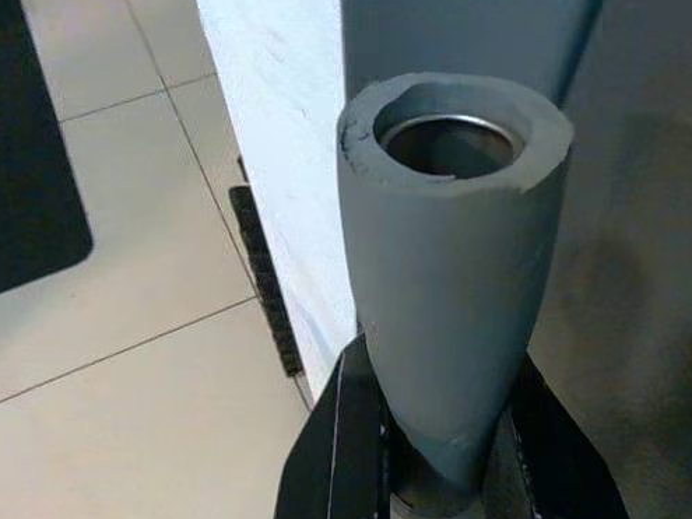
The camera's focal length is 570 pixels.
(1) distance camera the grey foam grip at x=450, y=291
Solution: Depth: 5.8 centimeters.
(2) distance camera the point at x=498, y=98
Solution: Depth: 6.4 centimeters.
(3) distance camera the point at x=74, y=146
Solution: Depth: 112.0 centimeters.
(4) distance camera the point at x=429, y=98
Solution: Depth: 6.6 centimeters.
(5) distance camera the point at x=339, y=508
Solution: Depth: 6.3 centimeters.
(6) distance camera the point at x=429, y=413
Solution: Depth: 6.9 centimeters.
